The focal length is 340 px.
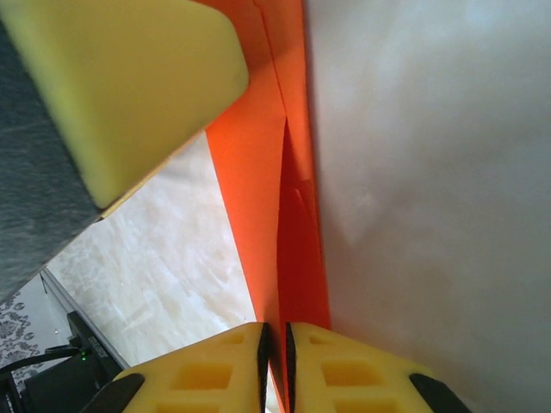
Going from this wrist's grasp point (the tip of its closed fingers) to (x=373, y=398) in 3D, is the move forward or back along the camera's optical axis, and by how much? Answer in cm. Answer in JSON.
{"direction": "back", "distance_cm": 3.6}

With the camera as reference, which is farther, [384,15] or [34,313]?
[34,313]

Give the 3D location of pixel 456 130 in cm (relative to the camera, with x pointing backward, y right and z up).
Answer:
(-6.2, 3.3, 1.5)

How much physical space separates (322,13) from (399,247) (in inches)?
2.17

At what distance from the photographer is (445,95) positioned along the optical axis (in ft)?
0.202

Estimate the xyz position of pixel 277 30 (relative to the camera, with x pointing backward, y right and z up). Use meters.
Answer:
(-0.080, 0.000, 0.043)

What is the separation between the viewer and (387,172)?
74 mm

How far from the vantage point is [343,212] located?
3.34 inches

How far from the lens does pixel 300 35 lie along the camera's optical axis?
78mm

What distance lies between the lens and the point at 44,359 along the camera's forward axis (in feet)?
1.112

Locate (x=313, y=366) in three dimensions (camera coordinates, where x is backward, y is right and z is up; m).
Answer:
(-0.066, 0.007, -0.031)

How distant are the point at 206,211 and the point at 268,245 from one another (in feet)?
0.138

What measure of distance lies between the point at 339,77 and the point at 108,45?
4.8cm

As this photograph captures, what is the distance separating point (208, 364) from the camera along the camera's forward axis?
7.0 centimetres

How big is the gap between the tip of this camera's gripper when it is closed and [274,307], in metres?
0.009

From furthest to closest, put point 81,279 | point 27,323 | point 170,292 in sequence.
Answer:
point 27,323 > point 81,279 > point 170,292

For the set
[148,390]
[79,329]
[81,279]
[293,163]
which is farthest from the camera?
[79,329]

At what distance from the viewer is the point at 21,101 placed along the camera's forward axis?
4.4 centimetres

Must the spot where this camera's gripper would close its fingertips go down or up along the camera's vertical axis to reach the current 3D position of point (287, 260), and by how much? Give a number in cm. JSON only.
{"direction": "up", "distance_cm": 2.1}

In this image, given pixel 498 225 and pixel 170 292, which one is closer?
pixel 498 225

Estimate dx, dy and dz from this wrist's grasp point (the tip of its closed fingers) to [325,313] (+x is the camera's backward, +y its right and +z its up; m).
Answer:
(-0.002, 0.014, 0.006)

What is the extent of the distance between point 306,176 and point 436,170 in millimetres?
31

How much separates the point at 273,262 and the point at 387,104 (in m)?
0.053

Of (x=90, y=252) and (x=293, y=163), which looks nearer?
(x=293, y=163)

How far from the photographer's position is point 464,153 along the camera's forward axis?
0.203 ft

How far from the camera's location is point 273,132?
0.289ft

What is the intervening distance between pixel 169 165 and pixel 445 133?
0.112 meters
